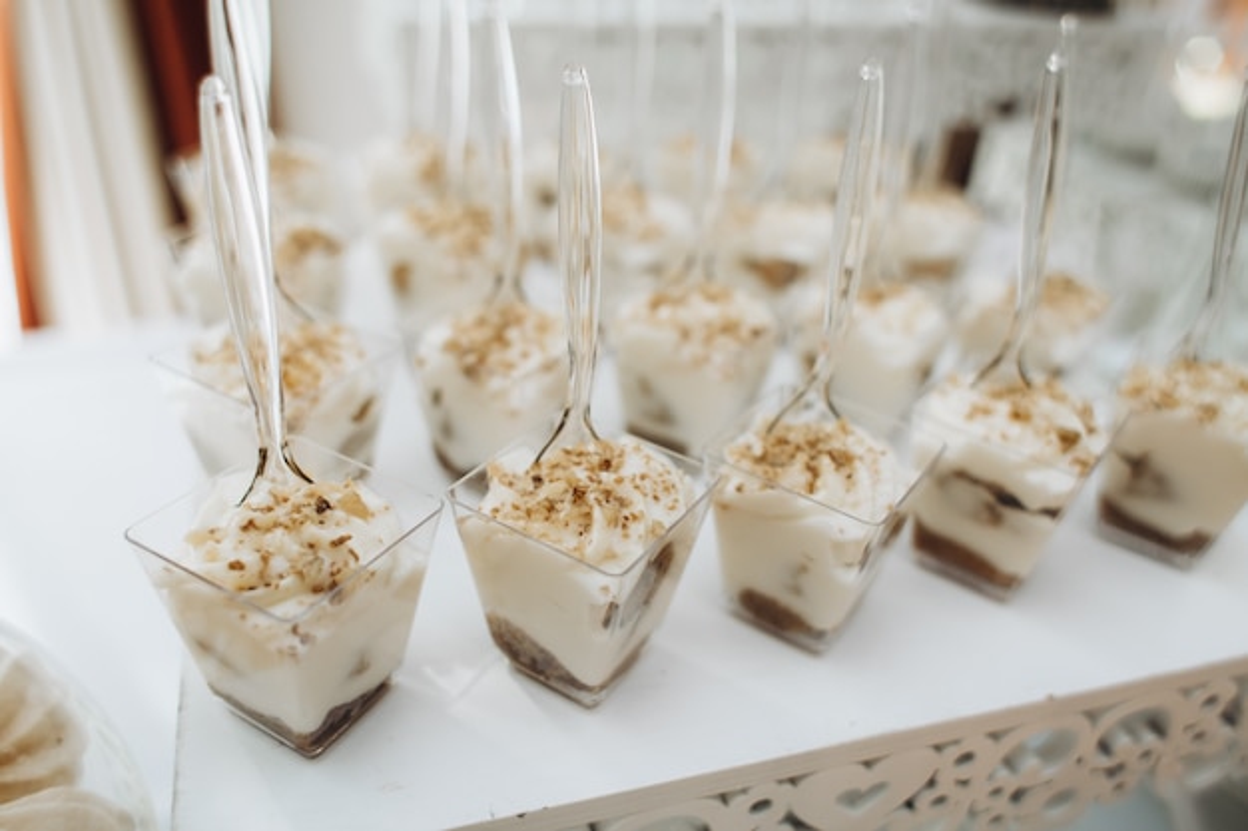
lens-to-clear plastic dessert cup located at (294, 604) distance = 26.3 centimeters
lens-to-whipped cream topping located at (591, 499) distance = 28.5 centimeters
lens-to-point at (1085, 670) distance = 31.9 centimeters
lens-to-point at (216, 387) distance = 33.7 centimeters
